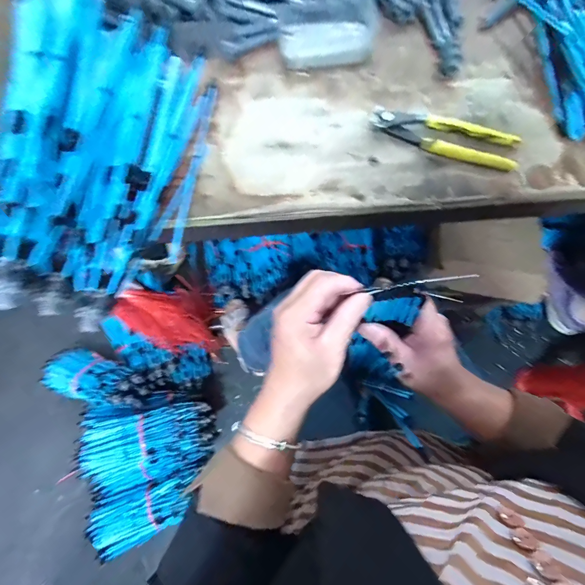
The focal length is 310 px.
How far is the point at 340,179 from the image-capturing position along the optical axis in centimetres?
34.6

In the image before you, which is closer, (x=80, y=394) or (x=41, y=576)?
(x=80, y=394)

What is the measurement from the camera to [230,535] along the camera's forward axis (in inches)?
8.93

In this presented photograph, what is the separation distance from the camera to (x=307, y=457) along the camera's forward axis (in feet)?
1.188

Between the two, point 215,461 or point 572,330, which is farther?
point 572,330

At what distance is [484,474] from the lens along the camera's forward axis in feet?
0.967

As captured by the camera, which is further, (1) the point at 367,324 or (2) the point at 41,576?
(2) the point at 41,576

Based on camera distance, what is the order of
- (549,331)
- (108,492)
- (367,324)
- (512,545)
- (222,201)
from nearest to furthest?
(512,545), (367,324), (222,201), (108,492), (549,331)

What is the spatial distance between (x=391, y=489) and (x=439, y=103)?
43.2 cm

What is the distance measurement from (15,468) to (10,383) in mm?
380

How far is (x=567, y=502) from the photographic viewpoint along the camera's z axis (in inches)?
7.50

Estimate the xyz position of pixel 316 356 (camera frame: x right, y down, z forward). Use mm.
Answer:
(18, 48, 235)

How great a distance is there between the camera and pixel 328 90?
15.33 inches

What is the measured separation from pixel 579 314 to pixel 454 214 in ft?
2.368

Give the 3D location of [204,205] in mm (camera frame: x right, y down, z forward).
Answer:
(-93, -92, 330)

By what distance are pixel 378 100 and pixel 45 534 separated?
79.42 inches

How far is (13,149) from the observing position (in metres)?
0.249

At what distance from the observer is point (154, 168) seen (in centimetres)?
31.0

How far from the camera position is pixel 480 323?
106.0 centimetres

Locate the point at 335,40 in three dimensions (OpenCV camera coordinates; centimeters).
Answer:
(5.9, -34.1, 42.2)

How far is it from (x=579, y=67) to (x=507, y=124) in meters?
0.103

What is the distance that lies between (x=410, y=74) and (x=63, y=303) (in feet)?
1.536

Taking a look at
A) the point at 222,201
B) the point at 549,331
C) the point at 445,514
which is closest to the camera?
the point at 445,514
